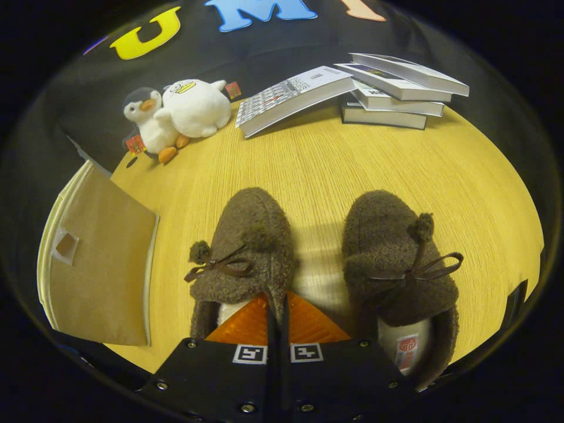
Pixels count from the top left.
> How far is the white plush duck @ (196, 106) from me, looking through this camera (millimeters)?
Roughly 329 mm from the viewpoint.
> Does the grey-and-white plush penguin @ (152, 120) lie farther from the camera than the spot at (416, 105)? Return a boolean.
true
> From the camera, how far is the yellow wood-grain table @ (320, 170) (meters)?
It's about 0.260 m away.
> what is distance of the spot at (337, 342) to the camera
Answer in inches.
Looks like 2.6 in.
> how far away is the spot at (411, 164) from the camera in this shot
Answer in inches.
Roughly 9.0 in from the viewpoint.
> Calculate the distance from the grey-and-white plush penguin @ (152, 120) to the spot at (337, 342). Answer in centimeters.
Best guess: 51.3 cm.
